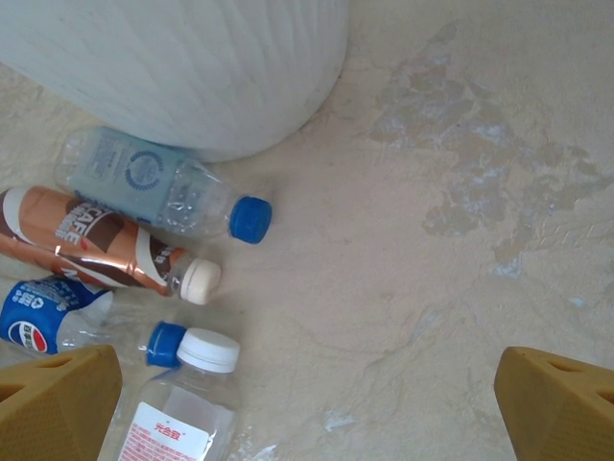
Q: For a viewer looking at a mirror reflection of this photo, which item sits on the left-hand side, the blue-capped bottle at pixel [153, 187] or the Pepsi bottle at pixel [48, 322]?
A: the blue-capped bottle
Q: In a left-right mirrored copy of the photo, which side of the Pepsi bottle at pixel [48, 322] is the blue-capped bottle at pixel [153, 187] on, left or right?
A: left
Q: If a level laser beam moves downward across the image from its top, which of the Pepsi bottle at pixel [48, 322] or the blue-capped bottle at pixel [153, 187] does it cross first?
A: the blue-capped bottle
